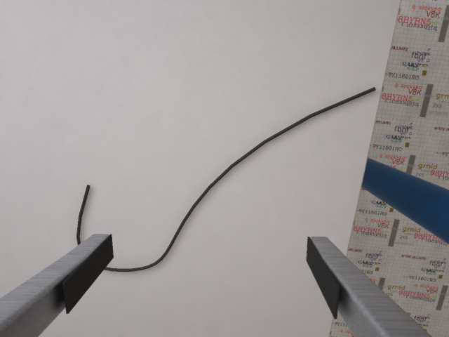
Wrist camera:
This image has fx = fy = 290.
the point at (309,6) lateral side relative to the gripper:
right
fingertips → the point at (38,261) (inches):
16.8
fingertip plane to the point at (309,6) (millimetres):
269
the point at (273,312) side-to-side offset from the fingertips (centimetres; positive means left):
-7.2
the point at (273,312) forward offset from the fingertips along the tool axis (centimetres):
27.4
